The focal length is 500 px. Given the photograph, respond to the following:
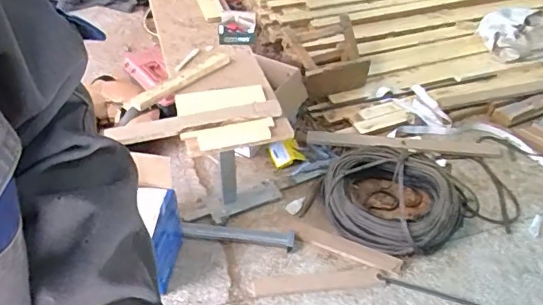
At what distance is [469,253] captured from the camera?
1614mm

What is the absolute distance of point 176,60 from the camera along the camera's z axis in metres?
1.594

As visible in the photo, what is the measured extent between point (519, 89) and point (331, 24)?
0.885 m

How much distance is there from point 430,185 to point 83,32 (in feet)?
5.084

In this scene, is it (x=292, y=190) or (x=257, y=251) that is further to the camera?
(x=292, y=190)

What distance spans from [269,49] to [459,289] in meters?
1.552

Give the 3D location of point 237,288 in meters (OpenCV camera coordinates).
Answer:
(-0.103, 0.415, 1.526)

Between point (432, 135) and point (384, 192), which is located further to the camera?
point (432, 135)

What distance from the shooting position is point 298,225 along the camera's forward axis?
1.703m

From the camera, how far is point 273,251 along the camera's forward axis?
5.303 feet

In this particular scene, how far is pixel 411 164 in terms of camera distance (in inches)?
70.30

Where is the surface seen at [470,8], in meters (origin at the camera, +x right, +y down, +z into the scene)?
(1.038, -0.750, 2.612)

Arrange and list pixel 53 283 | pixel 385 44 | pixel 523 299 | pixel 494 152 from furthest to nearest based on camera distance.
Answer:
pixel 385 44 → pixel 494 152 → pixel 523 299 → pixel 53 283

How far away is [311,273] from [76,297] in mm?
1383

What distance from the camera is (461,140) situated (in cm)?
200.1

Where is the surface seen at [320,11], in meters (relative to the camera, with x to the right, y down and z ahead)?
(0.250, -0.717, 2.541)

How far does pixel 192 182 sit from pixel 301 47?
0.841m

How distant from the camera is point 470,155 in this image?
191.7 cm

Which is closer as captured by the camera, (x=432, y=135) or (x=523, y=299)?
(x=523, y=299)

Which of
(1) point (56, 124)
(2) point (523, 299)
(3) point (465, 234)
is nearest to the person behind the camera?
(1) point (56, 124)

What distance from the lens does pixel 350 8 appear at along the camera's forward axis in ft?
8.738

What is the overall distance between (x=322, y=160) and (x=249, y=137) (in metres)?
0.647

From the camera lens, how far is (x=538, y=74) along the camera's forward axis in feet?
7.390
